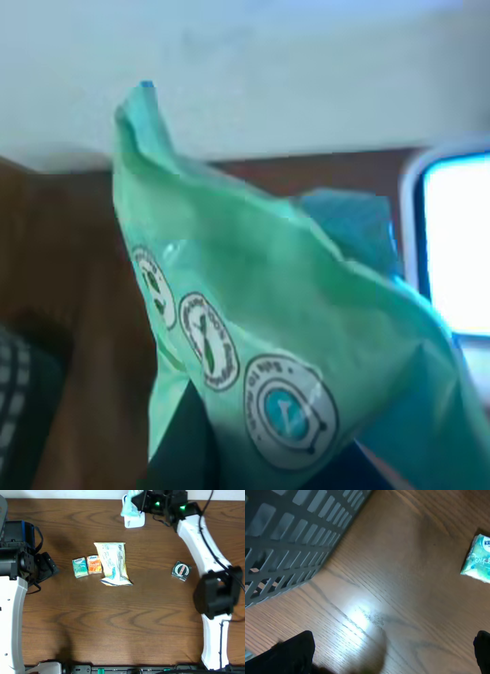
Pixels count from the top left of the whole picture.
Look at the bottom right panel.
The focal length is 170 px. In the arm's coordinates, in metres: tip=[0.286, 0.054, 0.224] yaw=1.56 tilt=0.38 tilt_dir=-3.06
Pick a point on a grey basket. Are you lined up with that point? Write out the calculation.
Grey basket: at (279, 536)
Going straight down, the gripper lands at: (396, 590)
Offset right in the picture ≈ -0.106 m
Offset up in the picture ≈ 0.071 m
Picture right, in the arm's axes = (cos(yaw), sin(yaw)) = (cos(1.56), sin(1.56)) = (0.011, 1.000)
Picture up, in the arm's axes = (-sin(yaw), cos(yaw)) = (-1.000, 0.011)
Move = offset right × picture right + offset up × picture up = -0.106 × (0.011, 1.000) + 0.071 × (-1.000, 0.011) = (-0.072, -0.105) m
New position = tip + move = (0.286, 0.054) + (-0.072, -0.105) = (0.214, -0.051) m
Distance to move = √((-0.072)² + (-0.105)²) = 0.127 m
Lined up (within 0.02 m)? 0.127 ≥ 0.02, so no
